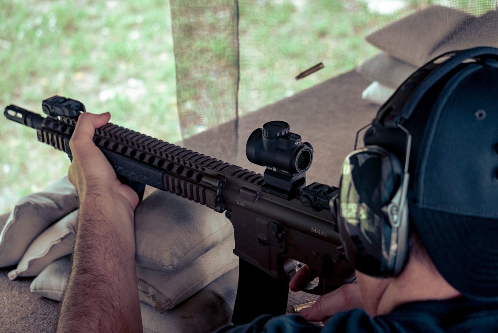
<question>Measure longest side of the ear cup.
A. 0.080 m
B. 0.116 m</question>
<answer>B</answer>
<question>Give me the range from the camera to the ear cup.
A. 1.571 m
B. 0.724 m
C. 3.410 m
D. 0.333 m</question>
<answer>B</answer>
